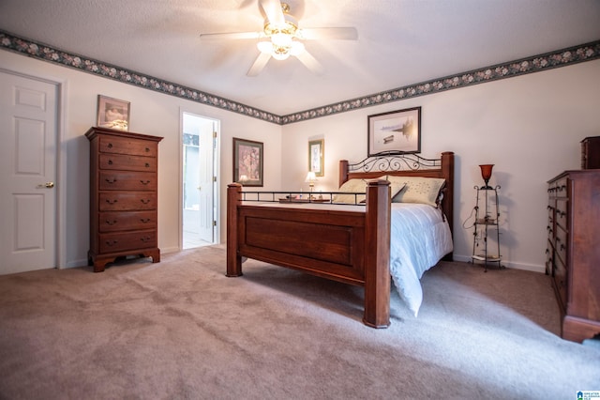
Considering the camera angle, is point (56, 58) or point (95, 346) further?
point (56, 58)

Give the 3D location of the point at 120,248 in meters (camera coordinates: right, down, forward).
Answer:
(-2.01, 0.54, 3.08)

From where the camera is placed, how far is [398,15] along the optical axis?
2.34m

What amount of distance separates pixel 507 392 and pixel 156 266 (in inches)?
127

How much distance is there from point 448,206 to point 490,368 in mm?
2524

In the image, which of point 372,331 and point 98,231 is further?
point 98,231

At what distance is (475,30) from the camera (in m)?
2.54

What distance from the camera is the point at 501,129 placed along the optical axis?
3262mm

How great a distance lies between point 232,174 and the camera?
472 cm

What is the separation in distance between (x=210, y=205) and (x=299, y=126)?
2221 mm

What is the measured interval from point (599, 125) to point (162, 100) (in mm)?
5072

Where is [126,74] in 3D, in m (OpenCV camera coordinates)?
(-2.20, -1.58, 3.48)

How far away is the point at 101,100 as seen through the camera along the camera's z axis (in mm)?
3291

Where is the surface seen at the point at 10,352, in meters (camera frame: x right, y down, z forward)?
(-1.50, 0.79, 1.43)

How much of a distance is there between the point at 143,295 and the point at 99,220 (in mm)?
1247

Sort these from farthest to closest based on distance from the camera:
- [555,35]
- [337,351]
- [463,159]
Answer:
[463,159], [555,35], [337,351]

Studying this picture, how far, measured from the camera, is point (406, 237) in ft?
6.85

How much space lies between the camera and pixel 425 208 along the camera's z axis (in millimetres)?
2885

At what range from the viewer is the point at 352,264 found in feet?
6.27

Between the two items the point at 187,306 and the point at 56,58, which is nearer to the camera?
the point at 187,306

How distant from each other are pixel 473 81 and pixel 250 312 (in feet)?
12.1

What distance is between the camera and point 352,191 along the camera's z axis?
12.8ft

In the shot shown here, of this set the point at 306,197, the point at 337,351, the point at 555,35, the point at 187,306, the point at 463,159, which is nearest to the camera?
the point at 337,351
